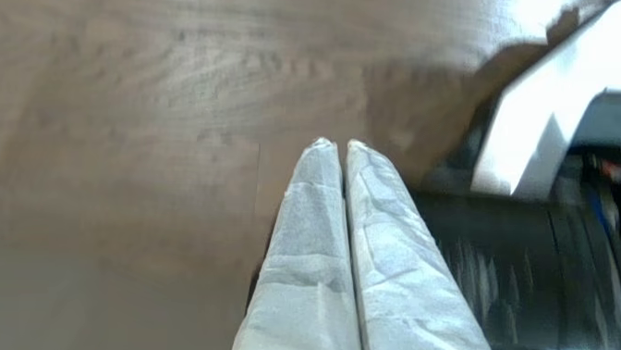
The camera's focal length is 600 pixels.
Along the viewing direction, how far away is the spot at (69, 4), in millimetres? Leave out the unit.
Answer:
1003
Which object has the greater depth, the spot at (464, 30) or the spot at (44, 253)?
Answer:
spot at (44, 253)
How far back from the lens is the spot at (189, 31), in millimetres? Leave out the unit.
Answer:
978
What's the distance from my viewpoint to the spot at (66, 31), in millimetres? Leave out the unit.
Answer:
1012
Depth to the spot at (178, 6), please. Use millimetres. Leave out the unit.
Answer:
974
